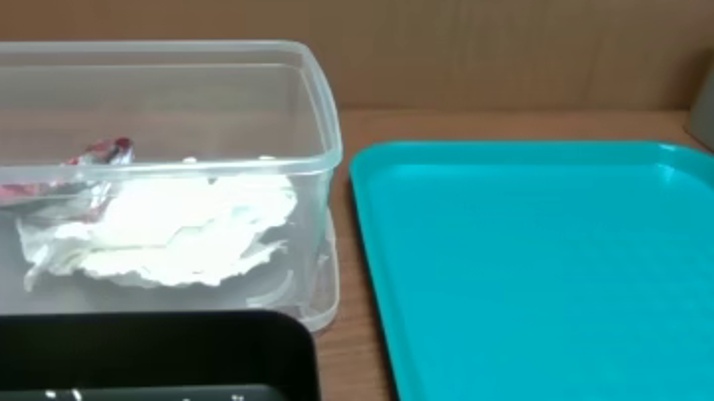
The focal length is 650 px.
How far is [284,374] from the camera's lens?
303 mm

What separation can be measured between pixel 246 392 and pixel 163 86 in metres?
0.237

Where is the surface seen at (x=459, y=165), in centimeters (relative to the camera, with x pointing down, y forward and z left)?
(-2.8, 52.7, -8.1)

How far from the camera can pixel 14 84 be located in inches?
16.84

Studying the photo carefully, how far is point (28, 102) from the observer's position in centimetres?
43.8

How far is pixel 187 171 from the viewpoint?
288 millimetres

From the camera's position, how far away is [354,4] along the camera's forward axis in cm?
57.9

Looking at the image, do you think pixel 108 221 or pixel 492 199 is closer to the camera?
pixel 108 221

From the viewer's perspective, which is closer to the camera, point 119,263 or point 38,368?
point 38,368

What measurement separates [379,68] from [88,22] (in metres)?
0.268

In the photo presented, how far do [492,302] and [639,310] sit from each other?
8.5 centimetres

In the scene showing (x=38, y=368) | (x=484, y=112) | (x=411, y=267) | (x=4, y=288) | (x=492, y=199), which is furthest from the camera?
(x=484, y=112)

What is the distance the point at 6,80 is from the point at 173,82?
11.3cm

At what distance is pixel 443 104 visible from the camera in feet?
2.098

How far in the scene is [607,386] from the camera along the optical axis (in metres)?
0.331

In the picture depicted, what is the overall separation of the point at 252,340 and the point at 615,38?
1.603 ft

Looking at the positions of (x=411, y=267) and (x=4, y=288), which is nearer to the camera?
(x=4, y=288)

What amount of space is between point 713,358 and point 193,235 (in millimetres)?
284

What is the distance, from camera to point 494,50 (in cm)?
61.7

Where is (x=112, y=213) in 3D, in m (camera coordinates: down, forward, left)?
(0.006, 0.303, 0.118)

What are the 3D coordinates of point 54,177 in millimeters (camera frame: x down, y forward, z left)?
(-10, 276, 134)

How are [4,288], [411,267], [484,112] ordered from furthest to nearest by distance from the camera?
[484,112], [411,267], [4,288]

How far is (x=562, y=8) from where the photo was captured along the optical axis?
0.604m
